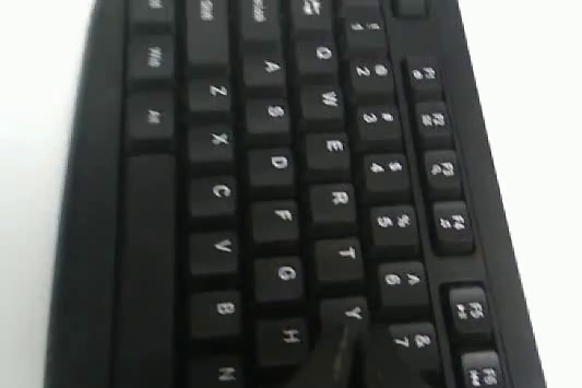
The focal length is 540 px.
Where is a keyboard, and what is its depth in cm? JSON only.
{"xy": [282, 177], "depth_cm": 17.4}
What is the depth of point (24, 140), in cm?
19.3
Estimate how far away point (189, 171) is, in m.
0.174
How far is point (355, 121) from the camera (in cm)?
18.3
